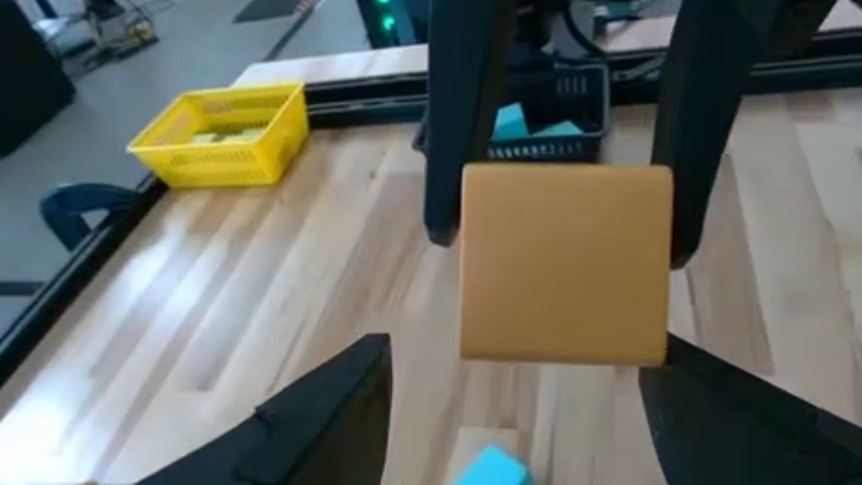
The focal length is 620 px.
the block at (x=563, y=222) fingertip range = 2.7 centimetres
